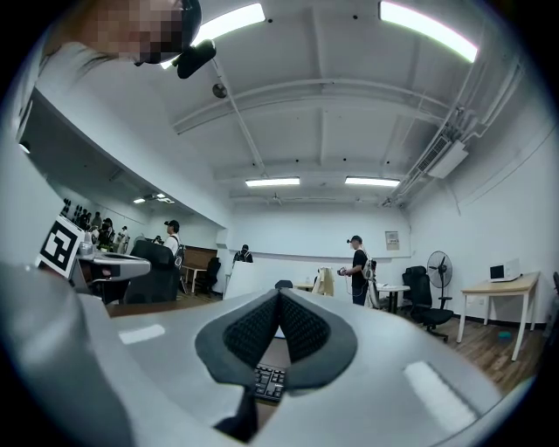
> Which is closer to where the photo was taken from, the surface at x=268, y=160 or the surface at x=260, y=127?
The surface at x=260, y=127
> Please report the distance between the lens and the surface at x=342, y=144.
2.38 m
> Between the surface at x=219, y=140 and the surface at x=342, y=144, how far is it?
2.70 m
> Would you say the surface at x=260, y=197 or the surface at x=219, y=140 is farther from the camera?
The surface at x=260, y=197
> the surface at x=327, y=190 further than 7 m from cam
No
